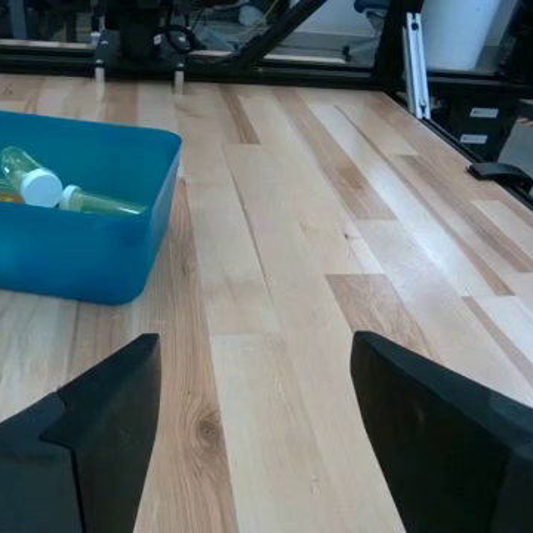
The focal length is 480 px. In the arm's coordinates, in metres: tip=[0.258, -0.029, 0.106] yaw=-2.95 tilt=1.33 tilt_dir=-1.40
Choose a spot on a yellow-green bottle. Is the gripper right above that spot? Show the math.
Yellow-green bottle: at (31, 178)
Spot straight below the gripper: below the image
Offset right in the image ≈ -0.126 m
Offset up in the image ≈ 0.207 m
Image right, in the arm's axes = (cos(yaw), sin(yaw)) = (cos(-2.95), sin(-2.95)) = (-0.982, -0.190)
Image up, in the arm's axes = (-sin(yaw), cos(yaw)) = (0.190, -0.982)
Move = offset right × image right + offset up × image up = -0.126 × (-0.982, -0.190) + 0.207 × (0.190, -0.982) = (0.163, -0.179) m
Goal = tip + move = (0.258, -0.029) + (0.163, -0.179) = (0.421, -0.208) m
Distance to move = √(0.163² + (-0.179)²) = 0.242 m
Lined up (within 0.02 m)? 0.242 ≥ 0.02, so no
